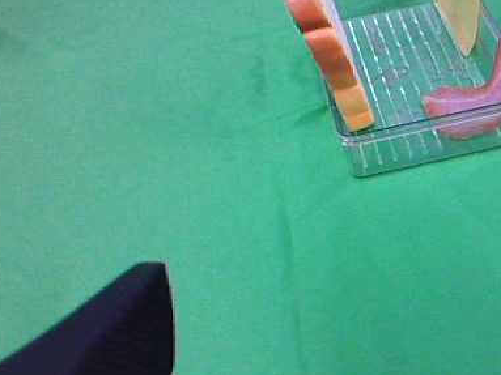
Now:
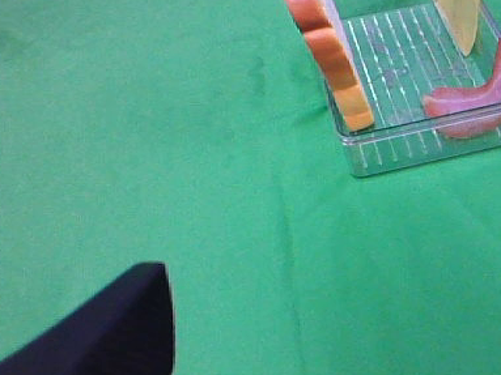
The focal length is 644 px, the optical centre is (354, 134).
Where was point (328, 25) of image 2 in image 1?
[328, 25]
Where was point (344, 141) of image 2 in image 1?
[344, 141]
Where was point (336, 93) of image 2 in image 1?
[336, 93]
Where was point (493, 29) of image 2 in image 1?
[493, 29]
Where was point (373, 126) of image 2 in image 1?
[373, 125]
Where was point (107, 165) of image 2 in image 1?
[107, 165]
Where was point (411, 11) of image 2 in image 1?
[411, 11]
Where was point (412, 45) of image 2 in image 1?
[412, 45]
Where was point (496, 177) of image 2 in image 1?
[496, 176]
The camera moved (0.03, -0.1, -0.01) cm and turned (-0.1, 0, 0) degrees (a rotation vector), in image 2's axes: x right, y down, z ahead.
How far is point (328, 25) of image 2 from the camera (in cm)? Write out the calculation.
Match in image 1: (328, 25)
Lens distortion: small
Without the rotation = (328, 25) rotated by (0.1, 0, 0) degrees = (328, 24)
Shift in y = 24 - 25 = -1 px, too small to triangulate
Estimated depth ~ 39.8 cm
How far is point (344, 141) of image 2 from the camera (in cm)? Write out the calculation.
Match in image 1: (344, 141)
Lens distortion: small
Without the rotation = (344, 141) rotated by (0.1, 0, 0) degrees = (344, 140)
Shift in y = 140 - 141 = -1 px, too small to triangulate
Estimated depth ~ 41.5 cm
